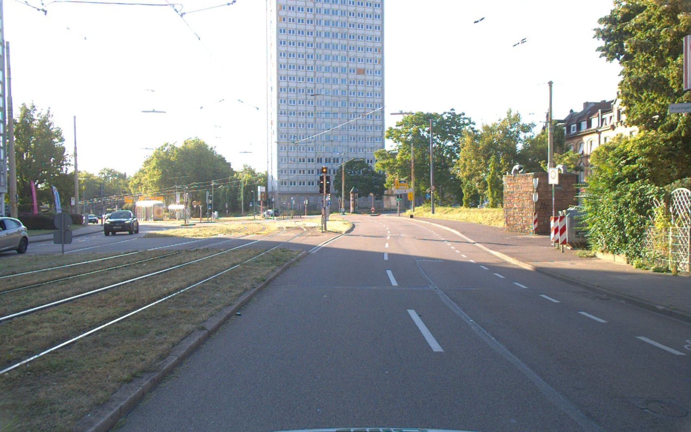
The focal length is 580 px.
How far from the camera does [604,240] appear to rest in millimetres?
18400

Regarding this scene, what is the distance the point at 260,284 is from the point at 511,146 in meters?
62.3

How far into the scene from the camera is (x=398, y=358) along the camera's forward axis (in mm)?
6396

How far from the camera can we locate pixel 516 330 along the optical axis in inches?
320

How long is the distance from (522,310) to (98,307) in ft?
22.1

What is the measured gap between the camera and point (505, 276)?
15042 mm

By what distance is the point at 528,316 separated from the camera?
9.23 metres

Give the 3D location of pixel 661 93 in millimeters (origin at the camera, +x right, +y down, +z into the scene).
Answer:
(10238, -3736, 19176)

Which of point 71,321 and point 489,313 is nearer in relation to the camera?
point 71,321

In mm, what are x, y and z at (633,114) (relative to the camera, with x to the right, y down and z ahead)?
(10740, -3562, 22138)

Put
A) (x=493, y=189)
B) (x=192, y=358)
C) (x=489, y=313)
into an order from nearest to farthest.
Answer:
(x=192, y=358)
(x=489, y=313)
(x=493, y=189)

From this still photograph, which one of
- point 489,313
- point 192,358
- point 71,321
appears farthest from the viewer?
point 489,313

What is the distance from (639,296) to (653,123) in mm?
11787

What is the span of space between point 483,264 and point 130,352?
1426 cm

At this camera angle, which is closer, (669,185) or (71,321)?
(71,321)

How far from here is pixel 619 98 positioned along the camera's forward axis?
22493 millimetres

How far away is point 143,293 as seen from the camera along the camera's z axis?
10101mm

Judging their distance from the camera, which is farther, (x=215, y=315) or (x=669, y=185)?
(x=669, y=185)

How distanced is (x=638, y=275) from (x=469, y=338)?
877 centimetres

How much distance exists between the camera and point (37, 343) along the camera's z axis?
6.24 metres

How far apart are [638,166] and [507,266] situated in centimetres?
544

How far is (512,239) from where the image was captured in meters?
30.2

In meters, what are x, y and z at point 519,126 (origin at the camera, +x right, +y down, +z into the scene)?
(20.30, -9.86, 70.07)
